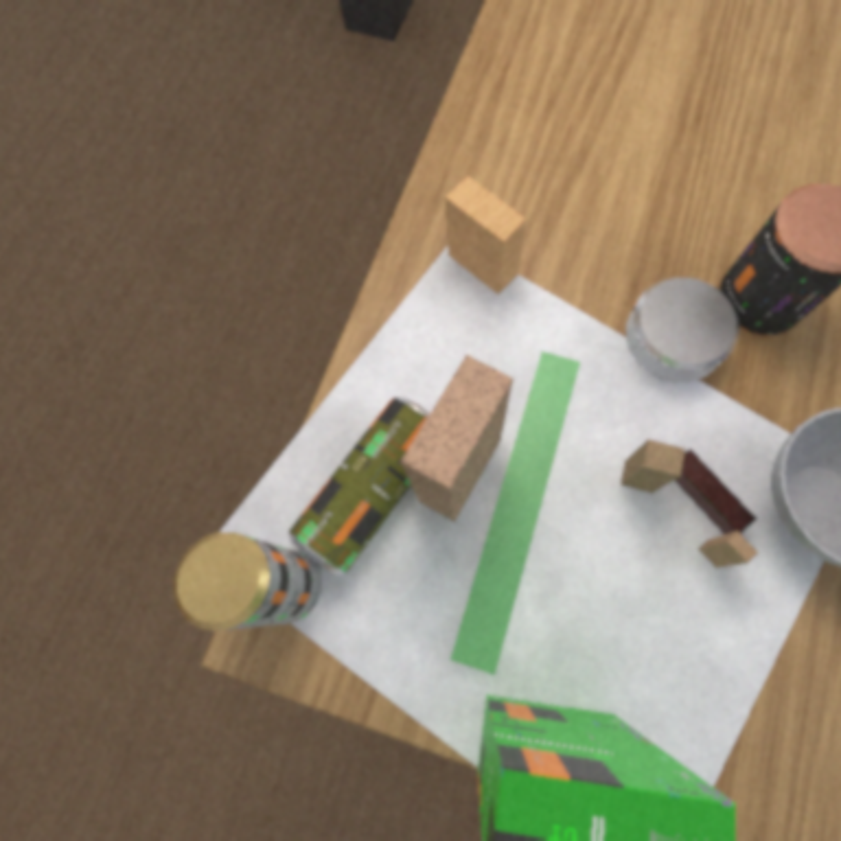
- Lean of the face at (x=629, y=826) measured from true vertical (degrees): 90
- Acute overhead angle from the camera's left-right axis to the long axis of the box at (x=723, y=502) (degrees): 53
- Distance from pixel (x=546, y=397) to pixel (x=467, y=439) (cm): 17
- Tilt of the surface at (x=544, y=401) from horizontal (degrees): 0
